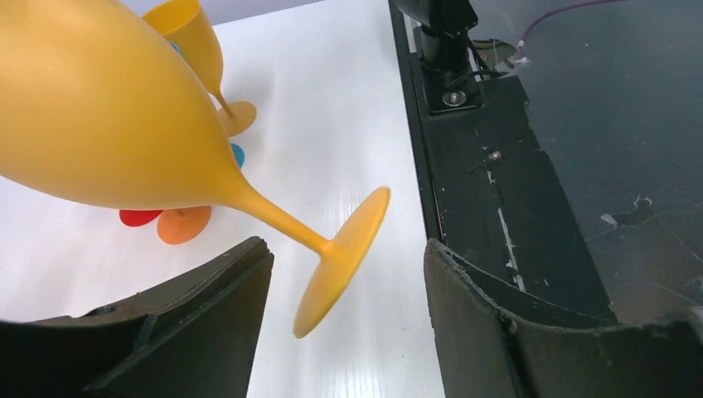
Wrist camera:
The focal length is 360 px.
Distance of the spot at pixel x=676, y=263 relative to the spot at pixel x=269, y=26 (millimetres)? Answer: Looks like 697 millimetres.
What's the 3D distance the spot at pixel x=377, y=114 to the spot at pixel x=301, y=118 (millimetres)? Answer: Roughly 112 millimetres.
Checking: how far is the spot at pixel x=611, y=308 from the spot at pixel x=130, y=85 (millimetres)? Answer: roughly 381 millimetres
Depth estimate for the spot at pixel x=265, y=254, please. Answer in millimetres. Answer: About 141 millimetres.
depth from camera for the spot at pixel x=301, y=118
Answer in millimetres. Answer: 525 millimetres, roughly.
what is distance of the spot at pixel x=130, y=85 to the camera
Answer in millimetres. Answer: About 117 millimetres.
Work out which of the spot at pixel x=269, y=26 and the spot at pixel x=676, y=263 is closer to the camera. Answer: The spot at pixel x=676, y=263 is closest.
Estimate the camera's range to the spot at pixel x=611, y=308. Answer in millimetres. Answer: The depth is 313 millimetres.
